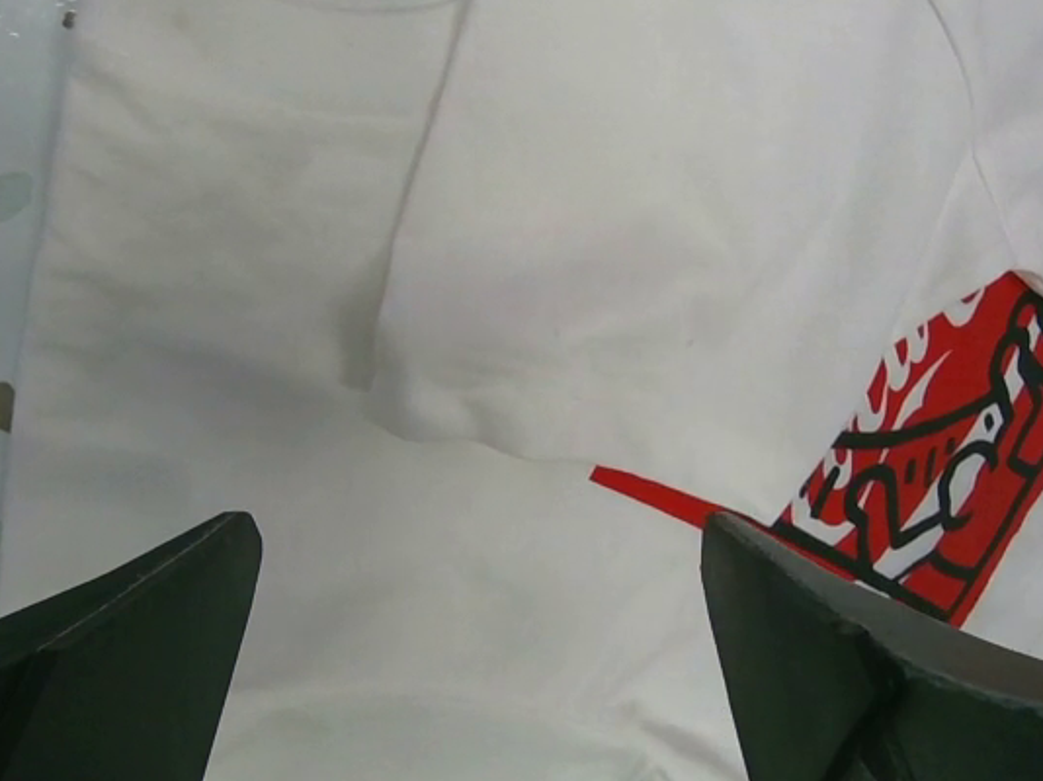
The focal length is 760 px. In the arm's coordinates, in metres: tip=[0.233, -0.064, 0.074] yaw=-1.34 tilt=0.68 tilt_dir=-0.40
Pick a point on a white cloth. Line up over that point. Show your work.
White cloth: at (477, 676)
Where the gripper would land: (379, 425)
Gap right in the image ≈ 0.028 m
Gap up in the image ≈ -0.090 m
Image right, in the arm's axes = (cos(yaw), sin(yaw)) = (cos(-1.34), sin(-1.34)) = (0.229, -0.973)
Image up, in the arm's axes = (-sin(yaw), cos(yaw)) = (0.973, 0.229)
Move = gap right × image right + gap up × image up = 0.028 × (0.229, -0.973) + (-0.090) × (0.973, 0.229) = (-0.081, -0.048) m
Goal = tip + move = (0.233, -0.064) + (-0.081, -0.048) = (0.152, -0.112) m
Distance to move = √((-0.081)² + (-0.048)²) = 0.094 m
Already lined up (within 0.02 m)? 0.094 ≥ 0.02, so no
